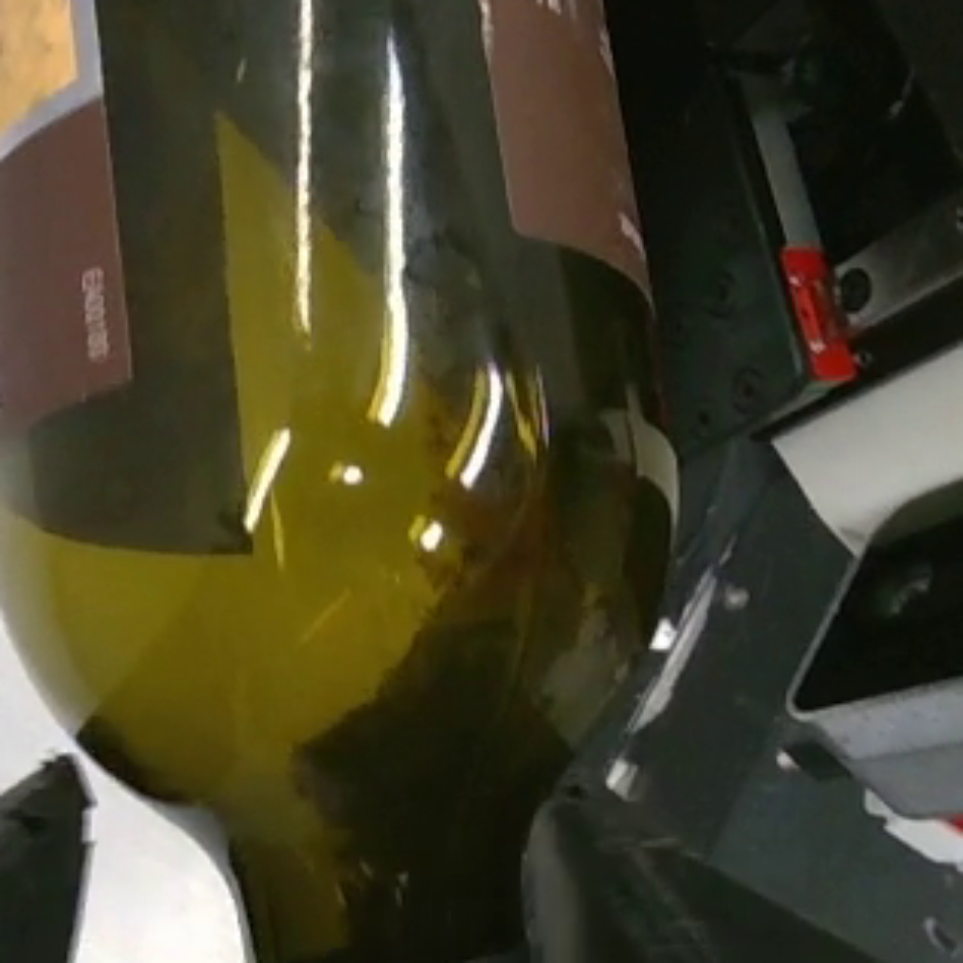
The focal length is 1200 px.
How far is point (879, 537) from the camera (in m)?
0.177
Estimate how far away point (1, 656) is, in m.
0.449
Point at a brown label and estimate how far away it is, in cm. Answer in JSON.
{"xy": [559, 120], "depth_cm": 11.5}
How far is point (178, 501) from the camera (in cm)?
10.5
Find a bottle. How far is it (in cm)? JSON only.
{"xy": [330, 492], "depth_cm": 10.5}
